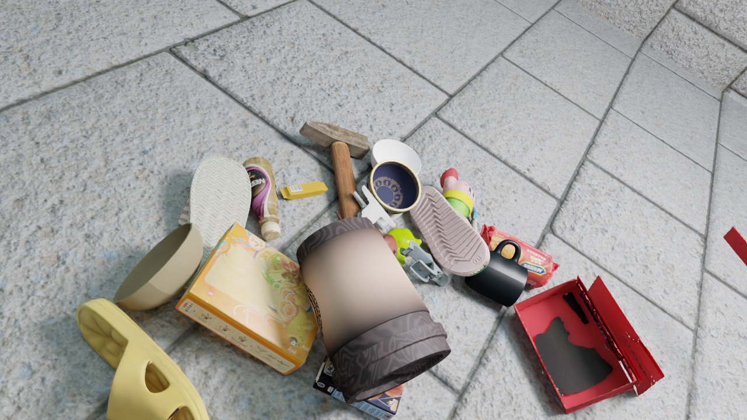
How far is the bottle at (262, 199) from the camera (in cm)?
98.1
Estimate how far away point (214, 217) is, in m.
0.886
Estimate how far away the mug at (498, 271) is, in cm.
103.8
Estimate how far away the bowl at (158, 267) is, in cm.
78.4
